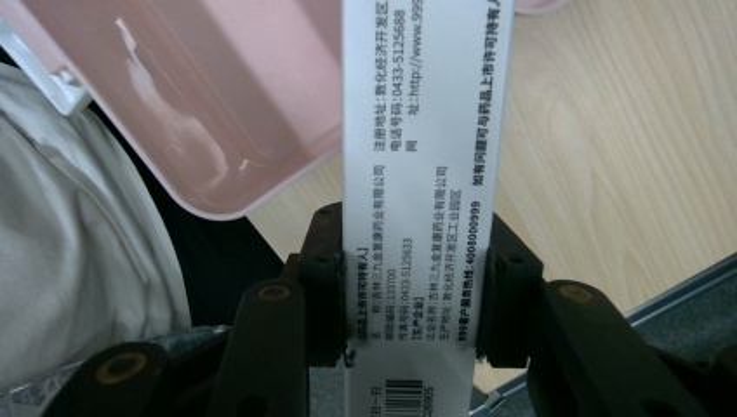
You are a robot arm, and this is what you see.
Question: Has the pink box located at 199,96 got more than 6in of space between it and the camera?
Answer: yes

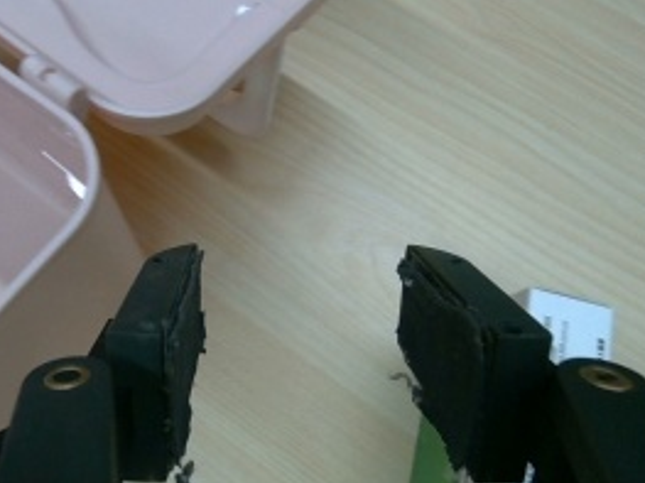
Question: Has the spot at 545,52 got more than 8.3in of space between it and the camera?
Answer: yes

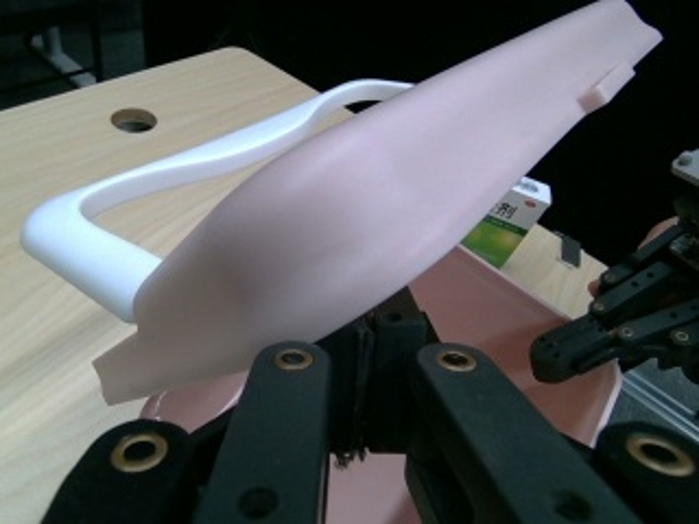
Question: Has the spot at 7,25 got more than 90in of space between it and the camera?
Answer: no

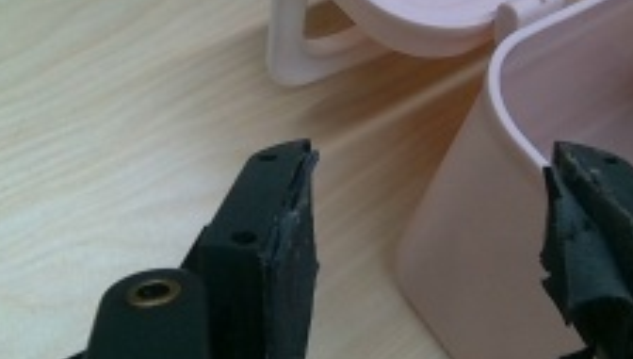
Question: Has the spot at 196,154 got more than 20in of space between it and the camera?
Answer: no

